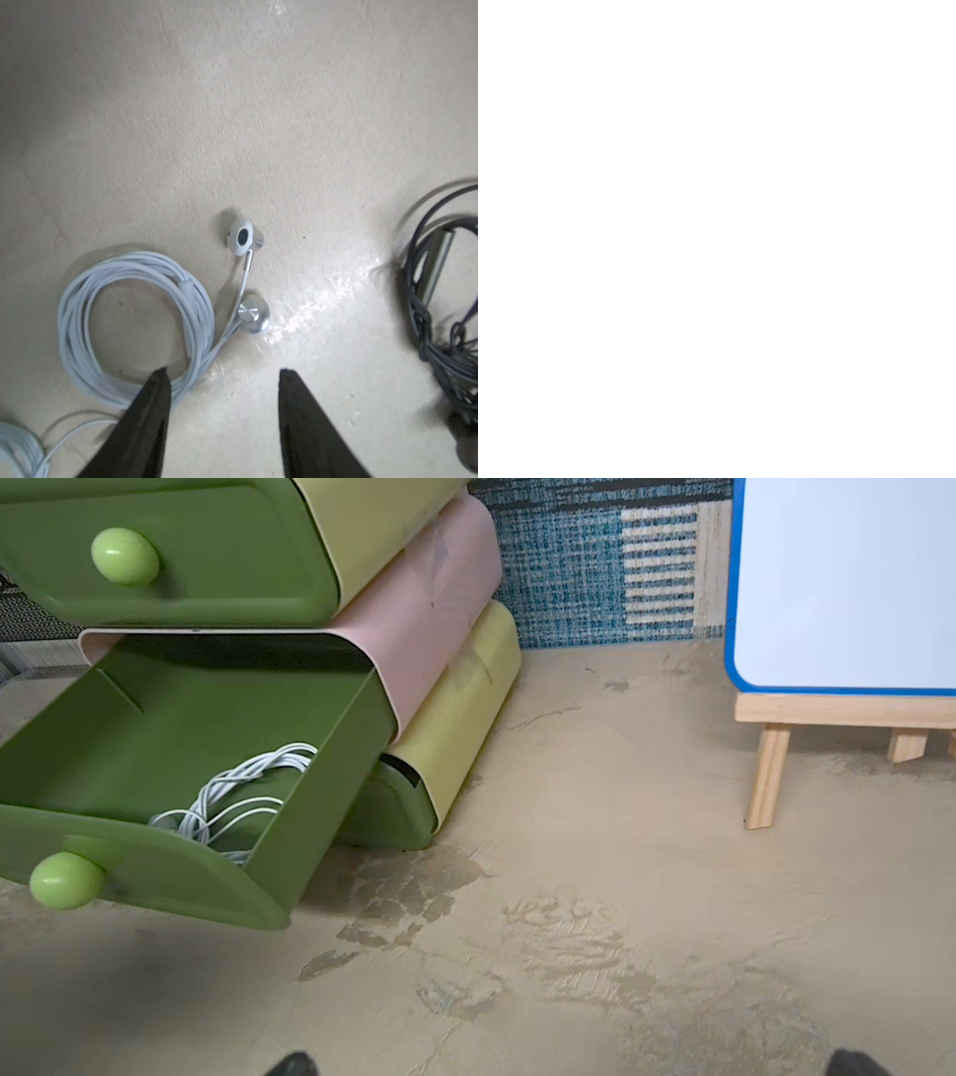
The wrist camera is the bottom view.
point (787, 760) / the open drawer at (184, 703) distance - 42.6 centimeters
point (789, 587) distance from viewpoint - 25.4 centimeters
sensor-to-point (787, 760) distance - 34.5 centimeters
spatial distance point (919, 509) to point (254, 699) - 40.4 centimeters
